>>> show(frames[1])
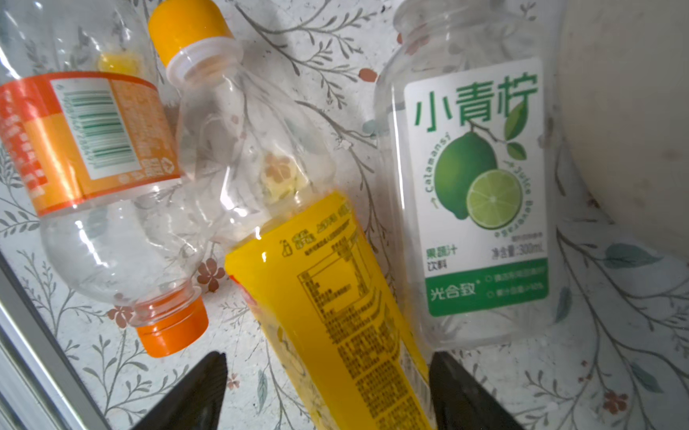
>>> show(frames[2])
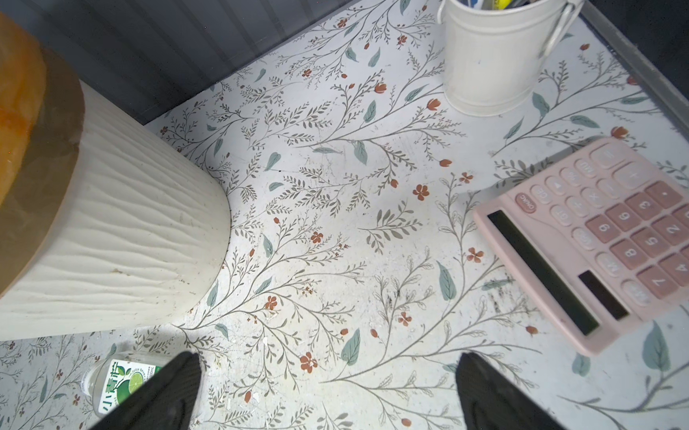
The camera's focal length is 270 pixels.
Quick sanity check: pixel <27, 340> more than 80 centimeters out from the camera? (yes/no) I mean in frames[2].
no
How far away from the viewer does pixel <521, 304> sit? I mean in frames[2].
It's 23.6 centimeters away.
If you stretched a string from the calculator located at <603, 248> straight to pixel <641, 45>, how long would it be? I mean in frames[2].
25.0 centimeters or so.
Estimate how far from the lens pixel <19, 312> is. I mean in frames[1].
Its depth is about 15.8 centimeters.
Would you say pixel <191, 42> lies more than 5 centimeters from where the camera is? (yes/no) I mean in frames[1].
yes
